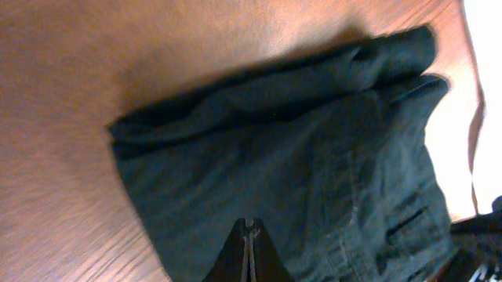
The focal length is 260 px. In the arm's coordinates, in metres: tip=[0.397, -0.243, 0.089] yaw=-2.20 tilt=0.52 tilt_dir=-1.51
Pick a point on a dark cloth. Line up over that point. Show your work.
Dark cloth: pixel (298, 157)
Spot straight below the gripper: (197, 172)
Offset right in the picture ≈ 0.085 m
Offset up in the picture ≈ 0.005 m
Picture right, in the arm's axes = (cos(yaw), sin(yaw)) = (cos(-2.20), sin(-2.20)) = (-0.589, -0.808)
Picture up, in the arm's axes = (-sin(yaw), cos(yaw)) = (0.808, -0.589)
Move = offset right × picture right + offset up × picture up = 0.085 × (-0.589, -0.808) + 0.005 × (0.808, -0.589) = (-0.046, -0.072) m
New position = tip + move = (0.397, -0.243) + (-0.046, -0.072) = (0.351, -0.315) m
Distance to move = √((-0.046)² + (-0.072)²) = 0.085 m
Lined up before the move (within 0.02 m)? 0.085 ≥ 0.02, so no
